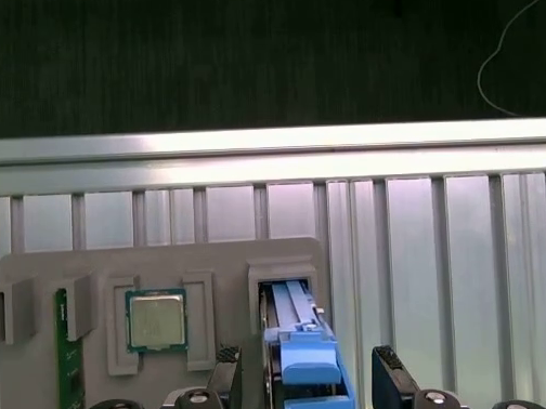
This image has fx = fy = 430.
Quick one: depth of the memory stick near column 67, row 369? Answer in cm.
24.8
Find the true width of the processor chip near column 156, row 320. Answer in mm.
35
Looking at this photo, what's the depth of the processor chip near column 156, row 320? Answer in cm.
25.6
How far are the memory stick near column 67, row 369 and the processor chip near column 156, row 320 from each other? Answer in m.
0.057
